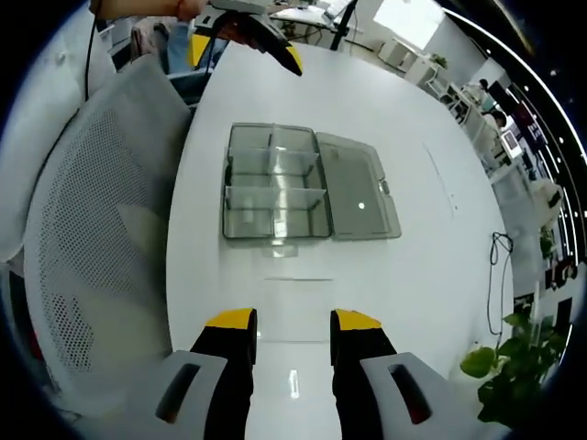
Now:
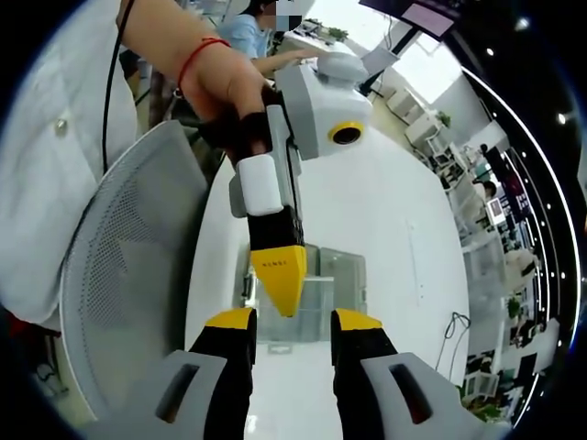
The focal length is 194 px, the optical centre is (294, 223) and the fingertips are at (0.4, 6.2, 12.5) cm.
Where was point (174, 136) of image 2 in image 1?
[152, 65]
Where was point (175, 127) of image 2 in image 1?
[153, 60]
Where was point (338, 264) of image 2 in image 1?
[346, 156]
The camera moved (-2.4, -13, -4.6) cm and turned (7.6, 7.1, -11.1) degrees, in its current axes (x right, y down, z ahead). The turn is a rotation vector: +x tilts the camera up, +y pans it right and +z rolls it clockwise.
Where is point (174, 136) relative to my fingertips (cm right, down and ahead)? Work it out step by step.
Match in image 1: (152, 65)
Lens distortion: too large to triangulate
Depth ≈ 19.9 cm
Right of the camera ≈ -15.6 cm
Down from the camera ≈ -11.5 cm
Offset = (right, down, depth) - fingertips = (-15.6, -11.5, 19.9) - (0.4, 6.2, 12.5) = (-16.0, -17.7, 7.4) cm
Would closing now pinch that exact spot? no
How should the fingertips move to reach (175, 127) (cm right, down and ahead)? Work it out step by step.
Match in image 1: (153, 60)
Lens distortion: too large to triangulate
Depth ≈ 19.5 cm
Right of the camera ≈ -15.4 cm
Down from the camera ≈ -12.5 cm
Offset = (right, down, depth) - fingertips = (-15.4, -12.5, 19.5) - (0.4, 6.2, 12.5) = (-15.8, -18.7, 7.0) cm
Would closing now pinch that exact spot? no
